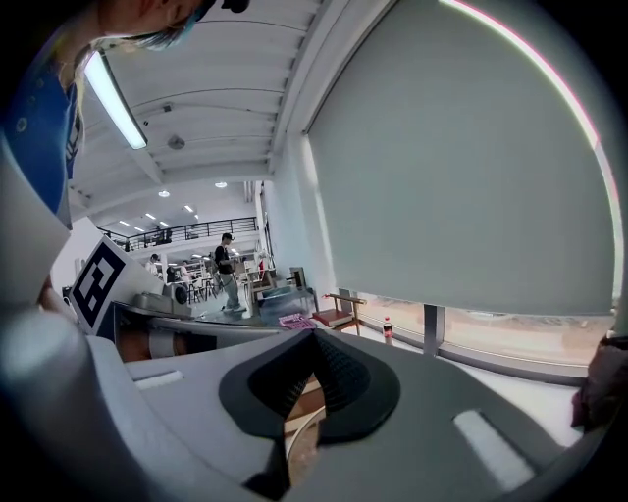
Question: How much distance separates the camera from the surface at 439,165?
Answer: 18.4 inches

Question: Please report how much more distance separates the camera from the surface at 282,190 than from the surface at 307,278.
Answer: 15.9 inches

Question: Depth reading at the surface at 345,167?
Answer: 40.1 inches

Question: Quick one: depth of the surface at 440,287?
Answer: 21.9 inches

